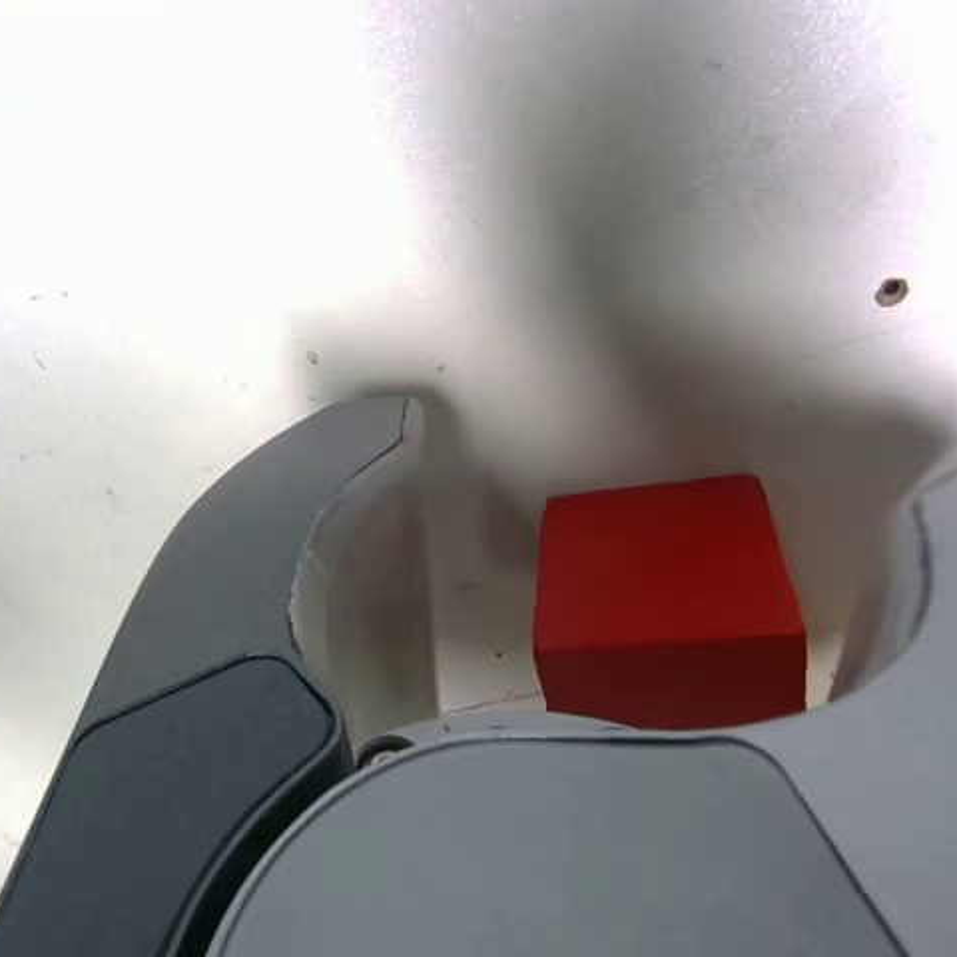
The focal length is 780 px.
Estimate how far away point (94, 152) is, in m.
0.129
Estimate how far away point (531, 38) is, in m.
0.109
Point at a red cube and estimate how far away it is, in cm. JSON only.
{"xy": [668, 601], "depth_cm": 11.9}
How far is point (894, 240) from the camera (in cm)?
11.6
